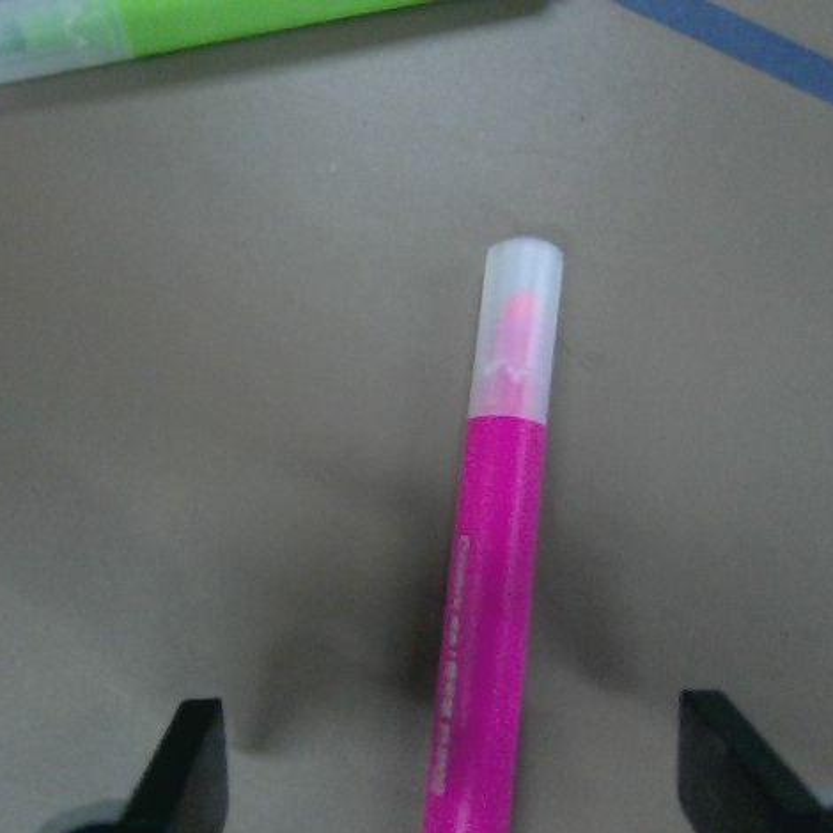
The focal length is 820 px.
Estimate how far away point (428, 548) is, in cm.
16.4
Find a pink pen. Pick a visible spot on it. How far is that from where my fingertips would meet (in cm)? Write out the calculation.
Where the fingertips would meet: at (447, 722), depth: about 16.0 cm
Pink pen: at (479, 695), depth: about 15.0 cm
Forward = object depth - fingertip depth = 15.0 - 16.0 = -1.0 cm
Right of the fingertips: about 0.5 cm
Down from the fingertips: about -0.8 cm
Straight-line distance = sqrt(forward^2 + right^2 + down^2) = sqrt((-1.0)^2 + 0.5^2 + (-0.8)^2) = 1.4 cm
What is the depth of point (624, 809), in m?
0.158
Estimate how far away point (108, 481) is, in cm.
16.3
